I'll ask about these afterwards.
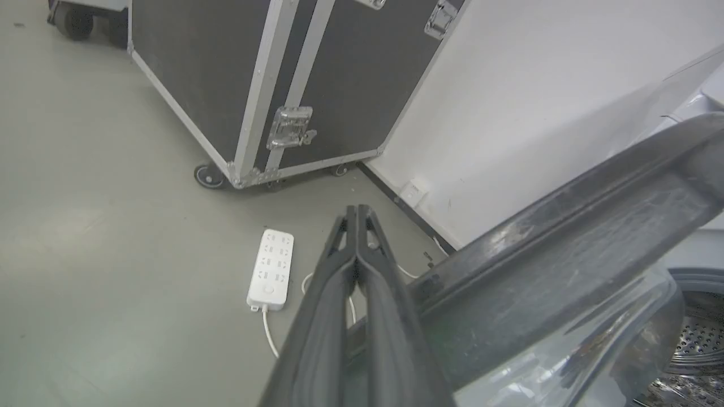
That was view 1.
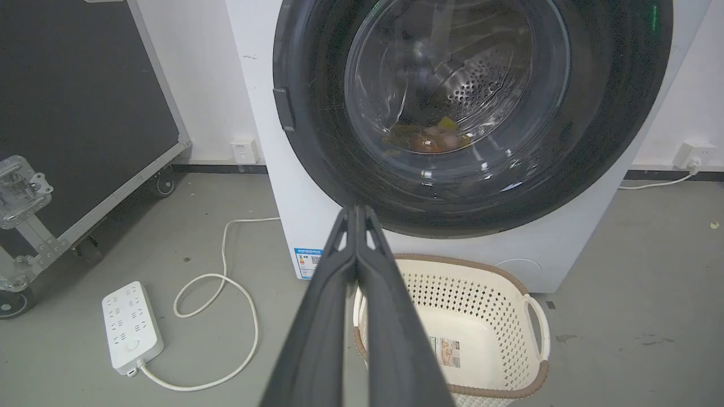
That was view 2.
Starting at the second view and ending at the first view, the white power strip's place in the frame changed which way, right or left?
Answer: right
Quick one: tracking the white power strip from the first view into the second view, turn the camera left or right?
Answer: left
